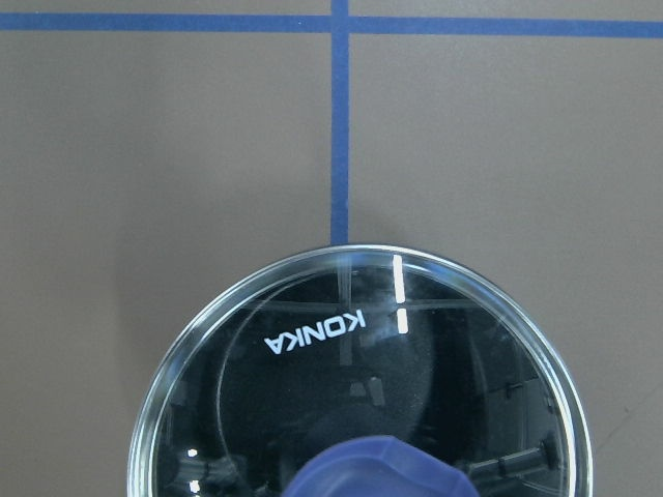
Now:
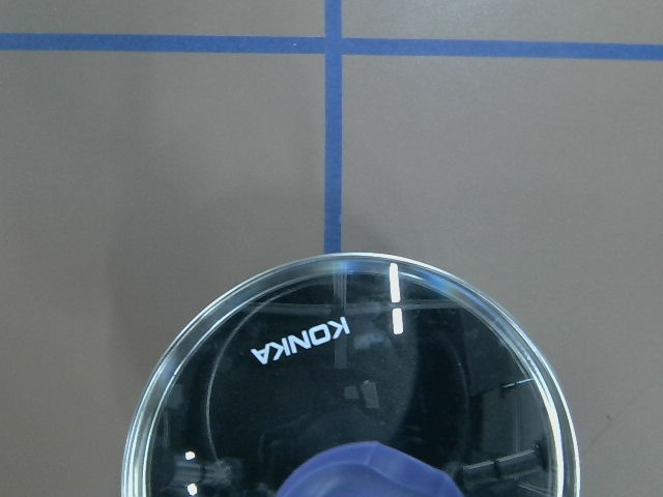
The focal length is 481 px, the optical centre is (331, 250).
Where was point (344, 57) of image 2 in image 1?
[351, 36]
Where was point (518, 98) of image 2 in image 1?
[532, 78]
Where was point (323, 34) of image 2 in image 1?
[329, 12]
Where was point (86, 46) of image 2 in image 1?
[86, 26]
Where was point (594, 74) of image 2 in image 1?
[611, 53]
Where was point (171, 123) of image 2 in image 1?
[172, 105]
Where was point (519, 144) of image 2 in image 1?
[533, 126]
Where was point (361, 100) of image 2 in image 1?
[368, 81]
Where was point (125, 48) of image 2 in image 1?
[126, 27]
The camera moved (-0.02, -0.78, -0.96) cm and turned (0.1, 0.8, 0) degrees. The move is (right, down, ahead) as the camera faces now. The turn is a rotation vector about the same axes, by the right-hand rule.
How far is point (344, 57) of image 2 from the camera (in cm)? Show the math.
Match in image 1: (351, 36)
Lens distortion: small
With the camera's turn undone = (351, 36) rotated by (-0.1, -0.8, 0) degrees = (344, 37)
Shift in y = 37 - 57 = -20 px
Pixels from centre = 37 - 250 = -213 px
Depth = (focal length × move down - pixels from centre × move ahead) / shift = (481 × (-0.78) - (-213) × (-0.96)) / (-20) = (-375.18 - 204.48) / (-20) = -579.66 / (-20) = 29.0 cm
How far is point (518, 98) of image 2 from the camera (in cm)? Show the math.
Match in image 1: (532, 78)
Lens distortion: small
With the camera's turn undone = (532, 78) rotated by (-0.1, -0.8, 0) degrees = (524, 80)
Shift in y = 80 - 98 = -18 px
Pixels from centre = 80 - 250 = -170 px
Depth = (focal length × move down - pixels from centre × move ahead) / shift = (481 × (-0.78) - (-170) × (-0.96)) / (-18) = (-375.18 - 163.2) / (-18) = -538.38 / (-18) = 29.9 cm
